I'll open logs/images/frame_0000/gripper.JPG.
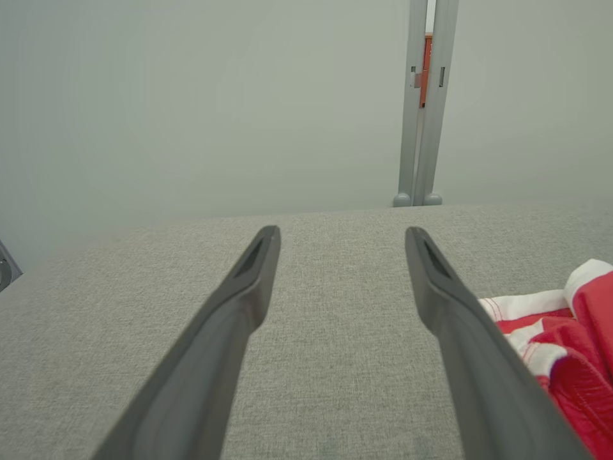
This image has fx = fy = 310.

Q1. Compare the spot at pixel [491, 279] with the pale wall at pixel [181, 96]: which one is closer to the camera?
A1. spot at pixel [491, 279]

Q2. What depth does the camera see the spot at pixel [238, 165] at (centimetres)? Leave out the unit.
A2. 67.1

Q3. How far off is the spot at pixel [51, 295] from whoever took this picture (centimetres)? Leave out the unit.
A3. 31.1

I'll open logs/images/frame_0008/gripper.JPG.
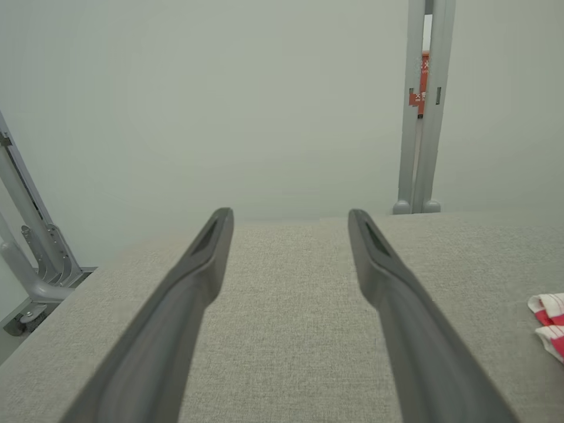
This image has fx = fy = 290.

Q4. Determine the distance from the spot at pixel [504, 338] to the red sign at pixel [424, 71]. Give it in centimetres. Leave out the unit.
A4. 53.2

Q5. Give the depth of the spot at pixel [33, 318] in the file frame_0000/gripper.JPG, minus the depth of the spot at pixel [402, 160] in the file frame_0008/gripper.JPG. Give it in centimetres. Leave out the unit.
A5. -37.4

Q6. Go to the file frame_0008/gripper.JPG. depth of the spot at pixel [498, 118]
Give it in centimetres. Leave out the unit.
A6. 58.8

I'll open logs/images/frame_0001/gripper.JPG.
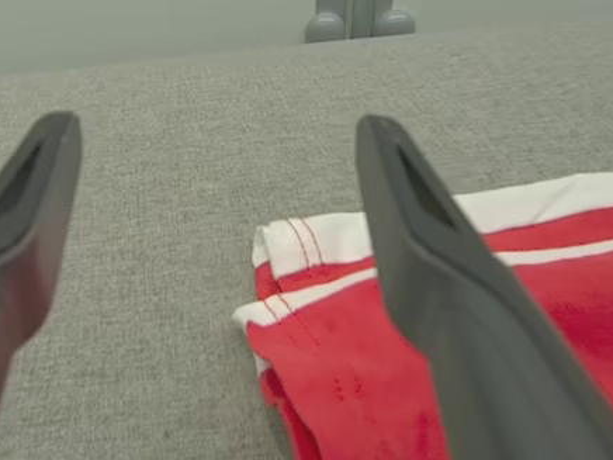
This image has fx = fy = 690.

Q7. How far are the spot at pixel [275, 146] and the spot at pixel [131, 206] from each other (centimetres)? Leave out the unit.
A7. 6.7

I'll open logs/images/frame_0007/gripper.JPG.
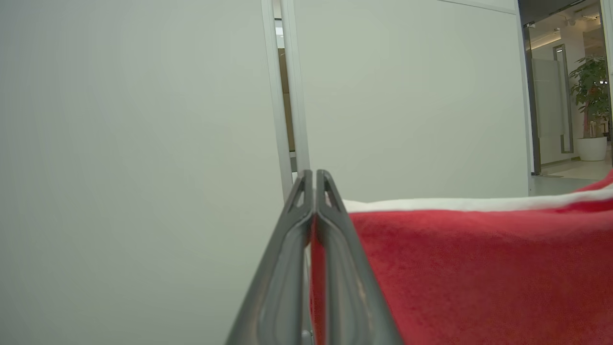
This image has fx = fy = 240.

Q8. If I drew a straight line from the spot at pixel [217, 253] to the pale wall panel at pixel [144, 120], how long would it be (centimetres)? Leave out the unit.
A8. 37.7

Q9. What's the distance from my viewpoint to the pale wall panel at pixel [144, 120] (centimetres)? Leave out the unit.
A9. 55.3

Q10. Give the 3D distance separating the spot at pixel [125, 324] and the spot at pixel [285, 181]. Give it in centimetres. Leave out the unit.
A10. 52.5

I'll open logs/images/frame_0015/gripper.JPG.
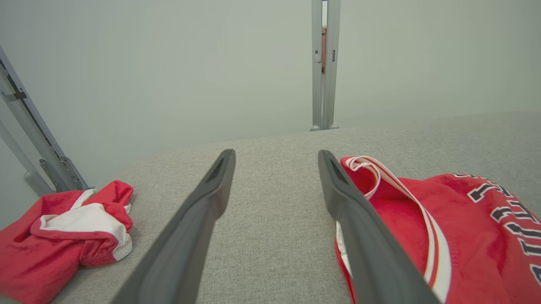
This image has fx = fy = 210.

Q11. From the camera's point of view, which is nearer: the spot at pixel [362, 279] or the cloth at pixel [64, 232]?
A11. spot at pixel [362, 279]

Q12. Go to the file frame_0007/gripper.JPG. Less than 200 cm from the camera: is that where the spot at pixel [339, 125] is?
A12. Yes.

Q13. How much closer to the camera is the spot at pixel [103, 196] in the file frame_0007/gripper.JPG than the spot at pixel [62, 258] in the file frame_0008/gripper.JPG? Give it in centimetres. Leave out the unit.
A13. 34.8

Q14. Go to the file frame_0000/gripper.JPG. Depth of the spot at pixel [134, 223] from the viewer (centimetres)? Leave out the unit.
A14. 75.6

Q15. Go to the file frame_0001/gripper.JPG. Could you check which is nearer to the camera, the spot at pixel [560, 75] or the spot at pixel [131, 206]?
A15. spot at pixel [131, 206]

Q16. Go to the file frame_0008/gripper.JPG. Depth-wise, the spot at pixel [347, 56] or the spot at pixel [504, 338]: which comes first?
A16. spot at pixel [504, 338]

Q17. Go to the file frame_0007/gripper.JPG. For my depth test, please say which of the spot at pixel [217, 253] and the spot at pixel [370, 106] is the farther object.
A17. spot at pixel [370, 106]

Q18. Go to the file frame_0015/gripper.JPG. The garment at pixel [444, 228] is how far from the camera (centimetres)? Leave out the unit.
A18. 18.8

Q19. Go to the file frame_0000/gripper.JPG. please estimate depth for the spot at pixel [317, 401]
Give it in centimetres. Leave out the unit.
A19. 18.8

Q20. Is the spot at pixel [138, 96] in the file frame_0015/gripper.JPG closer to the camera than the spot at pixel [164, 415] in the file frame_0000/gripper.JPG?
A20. No.

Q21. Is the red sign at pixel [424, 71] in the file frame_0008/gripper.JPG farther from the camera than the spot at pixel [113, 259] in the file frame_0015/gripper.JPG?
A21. Yes.

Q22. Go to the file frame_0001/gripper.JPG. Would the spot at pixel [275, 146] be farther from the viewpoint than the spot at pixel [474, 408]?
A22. Yes.

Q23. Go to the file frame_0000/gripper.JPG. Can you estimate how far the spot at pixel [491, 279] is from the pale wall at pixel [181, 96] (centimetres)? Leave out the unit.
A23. 60.3

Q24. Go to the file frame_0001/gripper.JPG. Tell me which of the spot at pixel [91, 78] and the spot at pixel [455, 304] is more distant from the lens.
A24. spot at pixel [91, 78]

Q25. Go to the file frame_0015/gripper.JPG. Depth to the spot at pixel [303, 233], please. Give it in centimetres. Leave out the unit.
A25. 23.4

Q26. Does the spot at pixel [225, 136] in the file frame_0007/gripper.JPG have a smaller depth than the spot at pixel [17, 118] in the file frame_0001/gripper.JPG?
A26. No.

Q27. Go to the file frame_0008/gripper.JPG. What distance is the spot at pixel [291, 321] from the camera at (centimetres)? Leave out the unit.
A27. 25.8

